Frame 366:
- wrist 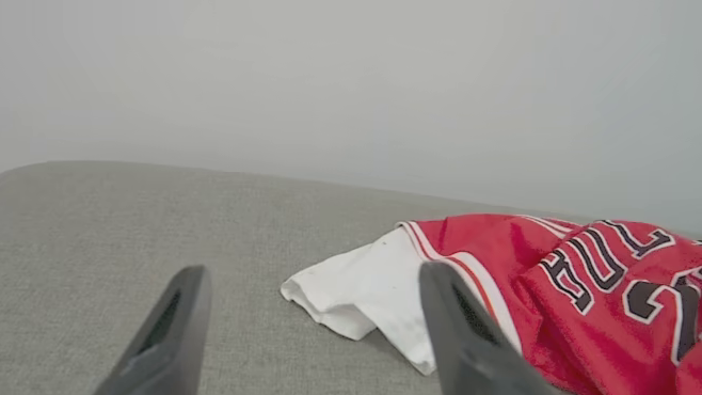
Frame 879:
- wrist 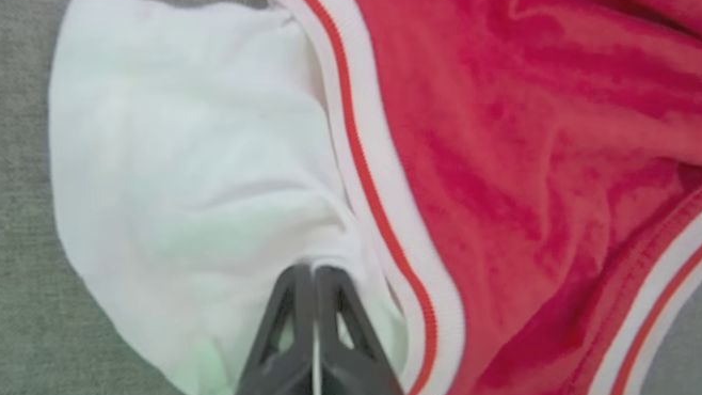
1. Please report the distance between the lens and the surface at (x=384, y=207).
Looks like 13.3 centimeters.
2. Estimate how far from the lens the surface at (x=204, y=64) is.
The surface at (x=204, y=64) sits about 12.5 centimeters away.
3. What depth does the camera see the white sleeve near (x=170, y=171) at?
Estimated at 11.9 centimeters.
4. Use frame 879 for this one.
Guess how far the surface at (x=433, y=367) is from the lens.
Roughly 13.4 centimeters from the viewpoint.
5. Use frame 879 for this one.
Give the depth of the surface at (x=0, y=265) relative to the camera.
Depth: 11.7 centimeters.
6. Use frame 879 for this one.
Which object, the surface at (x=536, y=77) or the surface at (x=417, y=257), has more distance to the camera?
Probably the surface at (x=536, y=77).
